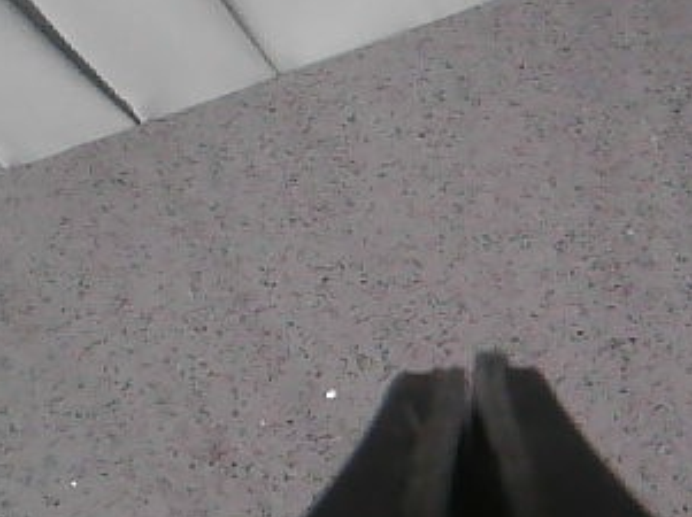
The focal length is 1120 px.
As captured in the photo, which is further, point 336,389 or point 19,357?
point 19,357

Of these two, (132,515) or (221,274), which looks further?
(221,274)

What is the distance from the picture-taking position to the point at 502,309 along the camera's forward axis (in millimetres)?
533

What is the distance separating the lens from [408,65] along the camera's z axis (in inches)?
25.46

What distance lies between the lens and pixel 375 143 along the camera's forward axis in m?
0.62

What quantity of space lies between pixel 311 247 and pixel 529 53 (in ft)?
0.53

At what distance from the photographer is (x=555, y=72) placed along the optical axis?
1.979 ft

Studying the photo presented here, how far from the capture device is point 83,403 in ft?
1.95

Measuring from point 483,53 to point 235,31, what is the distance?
0.14 metres

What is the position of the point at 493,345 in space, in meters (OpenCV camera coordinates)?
(0.068, 0.041, 0.524)

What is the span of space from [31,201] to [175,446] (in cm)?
21.2

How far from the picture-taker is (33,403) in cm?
60.5

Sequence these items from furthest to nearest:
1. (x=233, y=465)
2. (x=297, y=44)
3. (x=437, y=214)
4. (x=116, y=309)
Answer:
(x=297, y=44) > (x=116, y=309) > (x=437, y=214) > (x=233, y=465)

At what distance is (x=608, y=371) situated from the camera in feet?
1.62

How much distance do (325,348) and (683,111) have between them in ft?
0.71

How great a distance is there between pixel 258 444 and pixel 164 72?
0.24 metres

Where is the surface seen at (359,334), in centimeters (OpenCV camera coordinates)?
(0.7, 3.7, 55.4)

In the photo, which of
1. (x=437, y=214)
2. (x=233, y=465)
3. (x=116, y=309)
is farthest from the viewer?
(x=116, y=309)

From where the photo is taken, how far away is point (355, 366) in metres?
0.55

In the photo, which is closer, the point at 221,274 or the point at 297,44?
the point at 221,274

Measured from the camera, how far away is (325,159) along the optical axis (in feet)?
2.06

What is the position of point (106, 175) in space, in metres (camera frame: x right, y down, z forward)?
(-0.139, -0.049, 0.681)

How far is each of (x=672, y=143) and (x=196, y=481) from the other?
28.1 centimetres
